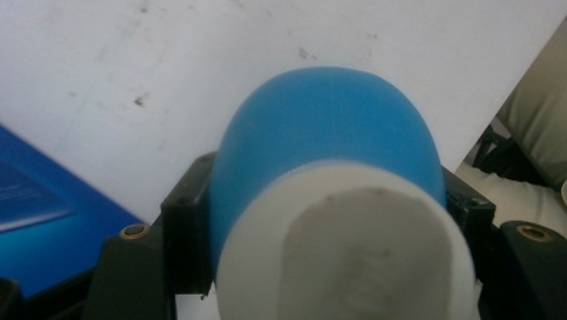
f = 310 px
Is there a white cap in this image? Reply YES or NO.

YES.

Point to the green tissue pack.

No green tissue pack in view, so I can't say.

